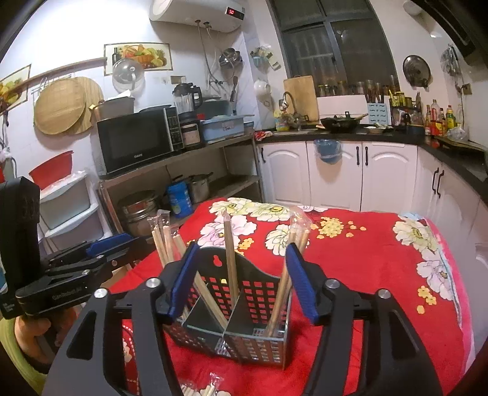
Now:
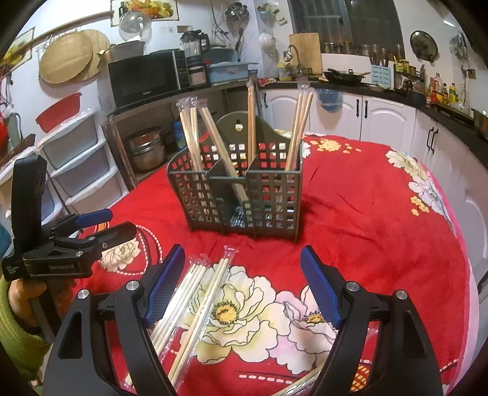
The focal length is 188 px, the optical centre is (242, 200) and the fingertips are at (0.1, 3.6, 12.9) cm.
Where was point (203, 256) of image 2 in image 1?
[190, 381]
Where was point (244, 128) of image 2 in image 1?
[224, 265]
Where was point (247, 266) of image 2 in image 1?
[233, 392]
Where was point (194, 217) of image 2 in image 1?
[180, 339]
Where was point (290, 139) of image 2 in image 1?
[279, 281]
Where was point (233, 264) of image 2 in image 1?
[219, 390]
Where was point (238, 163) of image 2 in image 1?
[221, 293]
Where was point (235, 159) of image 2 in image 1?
[217, 290]
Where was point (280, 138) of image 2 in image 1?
[266, 277]
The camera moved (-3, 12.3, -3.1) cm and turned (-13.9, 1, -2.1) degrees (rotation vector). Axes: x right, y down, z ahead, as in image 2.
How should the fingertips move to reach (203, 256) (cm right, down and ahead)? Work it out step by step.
In image 1: (190, 381)
Lens distortion: too large to triangulate
Depth ≈ 23.9 cm
Right of the camera ≈ -5.2 cm
Down from the camera ≈ 7.4 cm
From the fingertips = (right, down, depth) - fingertips = (-5.2, 7.4, 23.9) - (0.1, 3.6, 12.9) = (-5.3, 3.8, 11.0) cm
Between the fingers? no
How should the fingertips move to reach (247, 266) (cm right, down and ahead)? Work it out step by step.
In image 1: (233, 392)
Lens distortion: too large to triangulate
Depth ≈ 22.8 cm
Right of the camera ≈ 0.7 cm
Down from the camera ≈ 8.3 cm
From the fingertips = (right, down, depth) - fingertips = (0.7, 8.3, 22.8) - (0.1, 3.6, 12.9) = (0.6, 4.7, 9.9) cm
Between the fingers? no
